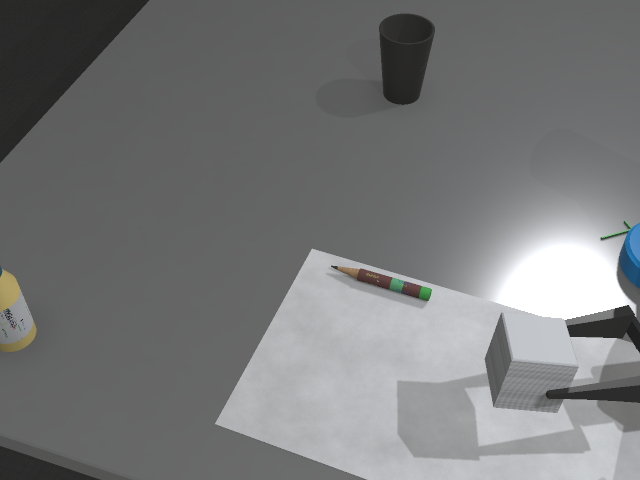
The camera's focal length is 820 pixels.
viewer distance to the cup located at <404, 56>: 1110 mm
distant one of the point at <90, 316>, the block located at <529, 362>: The point at <90, 316>
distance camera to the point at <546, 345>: 642 mm
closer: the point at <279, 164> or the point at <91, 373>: The point at <91, 373>
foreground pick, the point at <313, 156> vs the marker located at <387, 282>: The marker located at <387, 282>
